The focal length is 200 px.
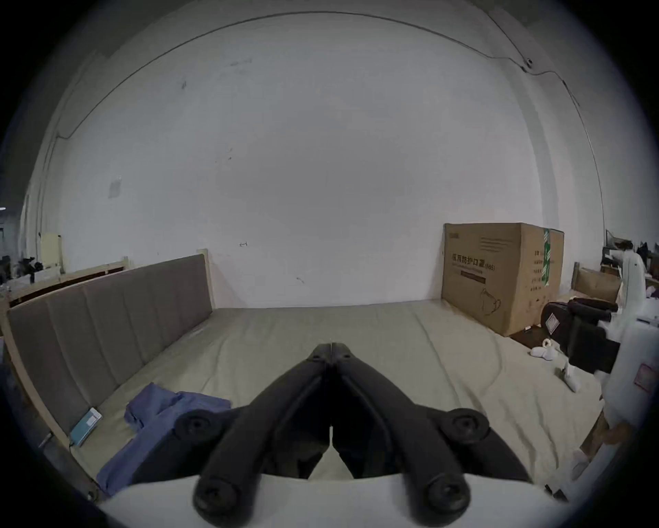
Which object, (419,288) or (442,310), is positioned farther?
(419,288)

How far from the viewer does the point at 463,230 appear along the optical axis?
94.1cm

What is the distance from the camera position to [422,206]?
108.7cm

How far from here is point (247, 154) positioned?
98.7 centimetres

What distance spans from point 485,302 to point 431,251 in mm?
480

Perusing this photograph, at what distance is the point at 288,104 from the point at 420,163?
35.61 inches

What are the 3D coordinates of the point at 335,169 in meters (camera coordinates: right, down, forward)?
(0.034, -0.541, 1.031)

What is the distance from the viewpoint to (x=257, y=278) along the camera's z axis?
43.94 inches

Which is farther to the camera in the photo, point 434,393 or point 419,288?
point 419,288

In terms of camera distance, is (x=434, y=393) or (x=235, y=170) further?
(x=235, y=170)

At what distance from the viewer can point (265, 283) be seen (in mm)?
1124

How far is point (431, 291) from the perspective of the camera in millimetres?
1180

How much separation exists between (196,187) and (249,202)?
1.332 feet

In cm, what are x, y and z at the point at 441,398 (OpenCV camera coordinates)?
(30.0, 35.9, 38.8)

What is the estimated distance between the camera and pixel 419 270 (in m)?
1.154

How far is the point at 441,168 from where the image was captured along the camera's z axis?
1037mm

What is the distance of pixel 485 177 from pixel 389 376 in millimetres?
1456

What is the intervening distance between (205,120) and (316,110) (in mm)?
770

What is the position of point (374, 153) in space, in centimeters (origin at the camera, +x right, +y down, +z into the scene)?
(26.2, -65.6, 101.8)

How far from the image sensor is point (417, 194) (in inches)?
42.21

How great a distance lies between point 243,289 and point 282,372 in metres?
0.712
